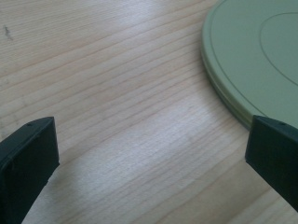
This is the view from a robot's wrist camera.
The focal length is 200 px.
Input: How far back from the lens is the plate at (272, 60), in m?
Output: About 0.142m
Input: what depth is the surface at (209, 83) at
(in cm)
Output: About 14.5cm
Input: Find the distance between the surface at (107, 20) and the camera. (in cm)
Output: About 16.4cm
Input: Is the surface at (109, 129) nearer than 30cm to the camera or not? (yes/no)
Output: Yes
